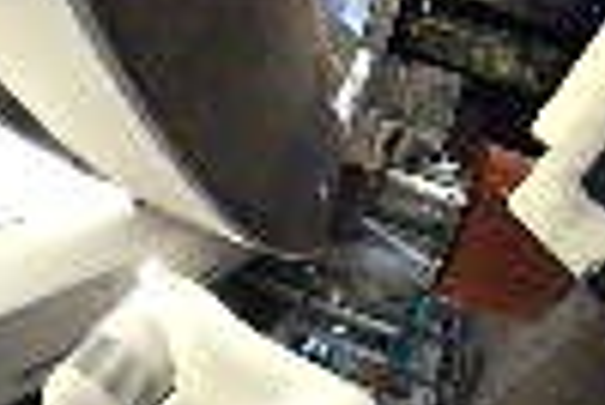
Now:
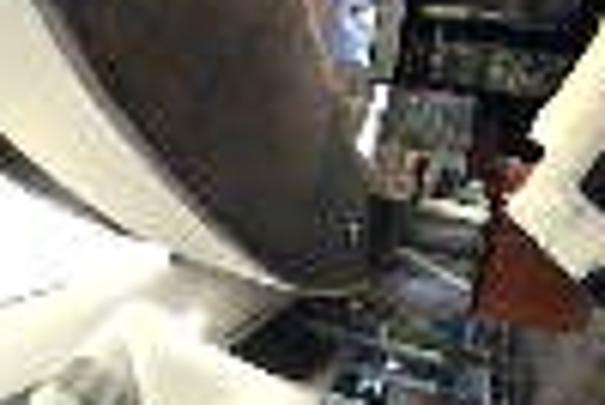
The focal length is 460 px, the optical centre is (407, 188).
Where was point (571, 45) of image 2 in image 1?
[572, 39]
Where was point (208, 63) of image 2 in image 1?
[203, 11]
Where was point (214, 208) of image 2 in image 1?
[194, 162]
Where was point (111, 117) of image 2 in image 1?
[99, 57]
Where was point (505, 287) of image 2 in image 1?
[472, 270]
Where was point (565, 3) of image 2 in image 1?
out of view
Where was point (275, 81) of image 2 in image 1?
[266, 37]
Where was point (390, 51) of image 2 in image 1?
[385, 21]
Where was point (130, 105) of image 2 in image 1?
[119, 47]
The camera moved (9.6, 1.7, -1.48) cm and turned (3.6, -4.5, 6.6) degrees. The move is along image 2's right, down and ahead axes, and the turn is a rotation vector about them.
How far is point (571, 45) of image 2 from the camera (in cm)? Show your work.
Match in image 1: (572, 39)
Lens distortion: too large to triangulate
Depth by eye ≈ 324.3 cm
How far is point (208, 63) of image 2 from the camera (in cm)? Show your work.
Match in image 1: (203, 11)
Lens distortion: too large to triangulate
Depth by eye ≈ 224.2 cm
